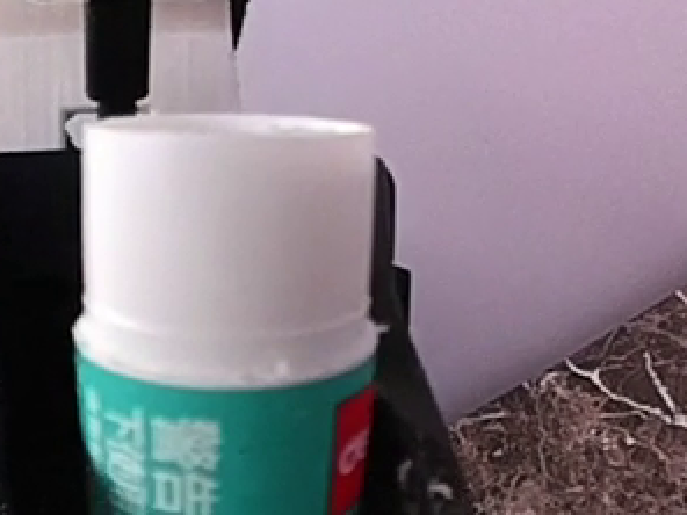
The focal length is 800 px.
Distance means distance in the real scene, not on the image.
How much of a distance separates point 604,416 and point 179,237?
56.8 cm

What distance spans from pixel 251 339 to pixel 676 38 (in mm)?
690

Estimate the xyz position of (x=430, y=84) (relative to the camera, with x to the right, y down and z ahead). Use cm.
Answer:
(6.9, -13.4, 61.0)

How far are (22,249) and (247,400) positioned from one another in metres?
0.076

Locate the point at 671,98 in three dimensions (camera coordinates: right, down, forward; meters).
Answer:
(0.289, -0.142, 0.654)

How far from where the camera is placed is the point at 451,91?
61.5 cm

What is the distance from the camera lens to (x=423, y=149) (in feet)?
2.040

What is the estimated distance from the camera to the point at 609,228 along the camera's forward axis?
26.46 inches

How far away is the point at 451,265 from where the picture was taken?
0.652 metres

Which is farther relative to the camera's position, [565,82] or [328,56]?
[565,82]

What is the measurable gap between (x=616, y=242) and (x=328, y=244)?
0.667 metres

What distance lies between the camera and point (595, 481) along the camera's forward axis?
1.695 feet

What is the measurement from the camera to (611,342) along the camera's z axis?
2.105 ft

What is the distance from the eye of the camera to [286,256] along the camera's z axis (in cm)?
5.3

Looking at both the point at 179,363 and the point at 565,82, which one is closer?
the point at 179,363

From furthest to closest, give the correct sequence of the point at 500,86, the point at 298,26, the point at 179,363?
the point at 500,86 > the point at 298,26 > the point at 179,363

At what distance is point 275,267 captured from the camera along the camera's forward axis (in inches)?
2.09

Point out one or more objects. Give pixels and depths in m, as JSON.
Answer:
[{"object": "upright green-and-white glue stick", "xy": [223, 486], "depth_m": 0.054}]
